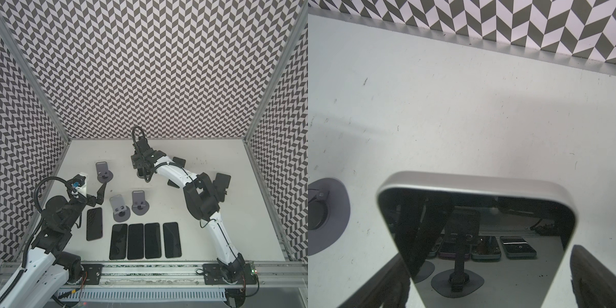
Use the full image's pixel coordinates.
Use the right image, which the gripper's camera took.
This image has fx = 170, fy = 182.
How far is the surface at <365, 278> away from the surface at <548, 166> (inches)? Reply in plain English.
Going straight from the surface at <365, 278> to the surface at <548, 166> covers 9.7 in.
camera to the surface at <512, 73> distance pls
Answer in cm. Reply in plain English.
The z-distance from the camera to the surface at <512, 73> is 26.9 cm.
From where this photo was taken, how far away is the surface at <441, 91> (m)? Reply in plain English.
The surface at <441, 91> is at a depth of 0.274 m.
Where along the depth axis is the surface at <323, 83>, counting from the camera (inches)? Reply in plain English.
The z-distance from the camera to the surface at <323, 83> is 12.2 in.
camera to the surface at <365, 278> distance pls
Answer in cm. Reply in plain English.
The z-distance from the camera to the surface at <365, 278> is 19.7 cm.
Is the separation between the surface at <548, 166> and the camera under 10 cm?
no
